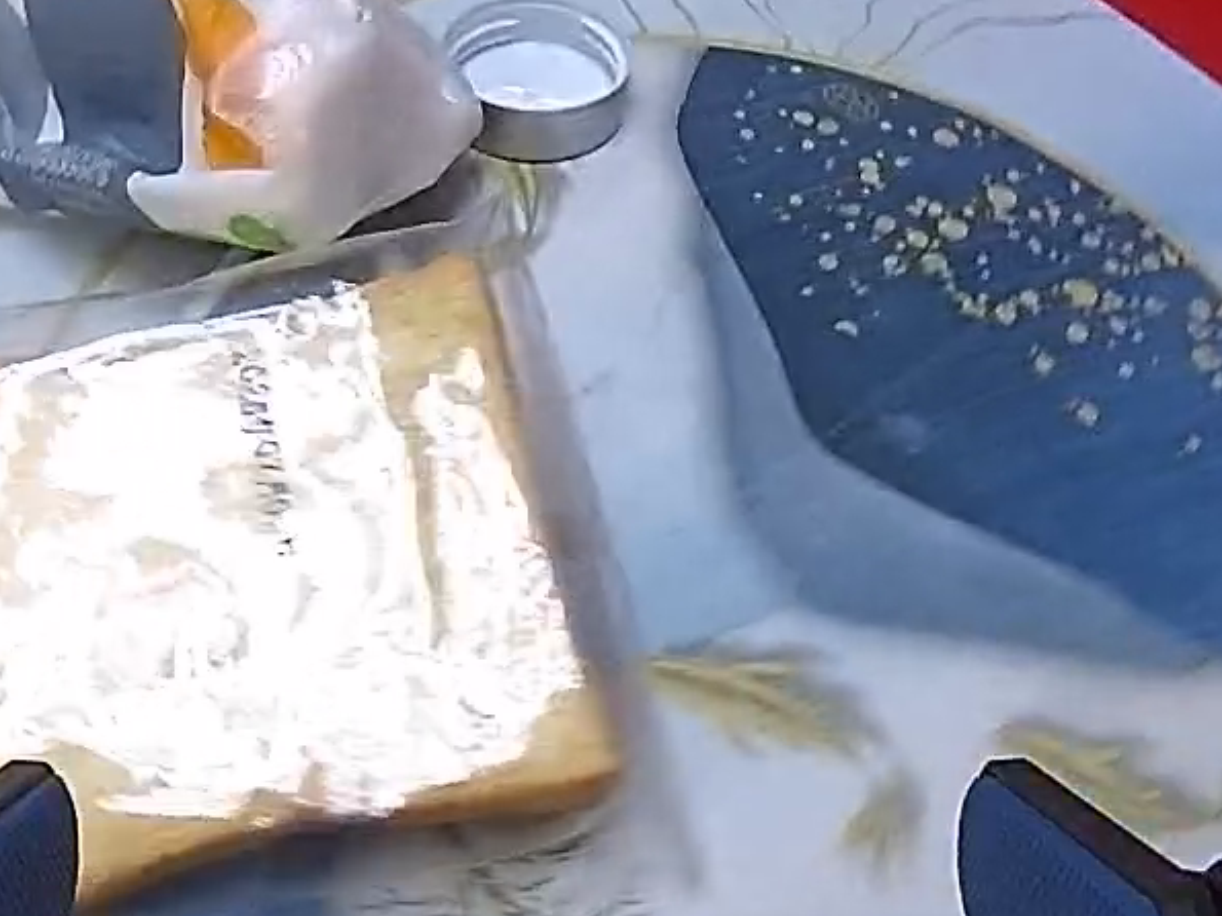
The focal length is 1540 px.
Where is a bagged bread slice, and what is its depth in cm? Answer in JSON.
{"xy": [233, 569], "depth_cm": 19.8}
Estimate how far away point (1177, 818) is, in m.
0.220
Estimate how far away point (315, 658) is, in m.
0.196
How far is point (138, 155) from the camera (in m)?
0.257
